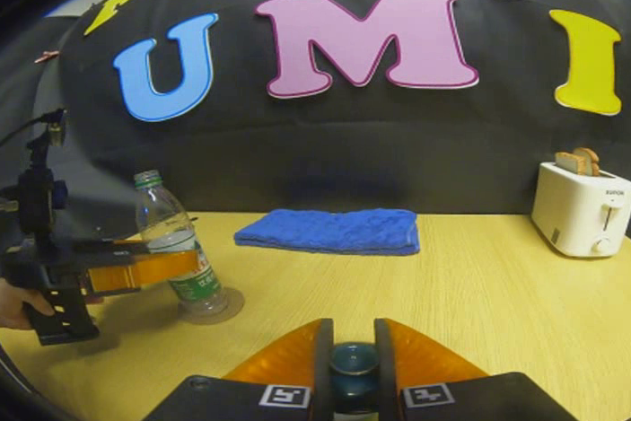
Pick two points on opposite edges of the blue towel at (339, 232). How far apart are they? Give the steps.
Physical size ≈ 33.2 cm
Edge pixels: (238, 232), (416, 232)
Size in pixels = 416 − 238 = 178 px
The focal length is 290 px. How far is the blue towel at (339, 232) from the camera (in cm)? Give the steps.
Distance = focal length × physical size ÷ size in pixels = 290 × 33.2 ÷ 178 = 54.1 cm
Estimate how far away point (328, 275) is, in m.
0.413
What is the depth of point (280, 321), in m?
0.312
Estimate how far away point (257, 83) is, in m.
0.483
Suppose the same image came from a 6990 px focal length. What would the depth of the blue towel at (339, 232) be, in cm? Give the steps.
Distance = focal length × physical size ÷ size in pixels = 6990 × 33.2 ÷ 178 = 1303.8 cm
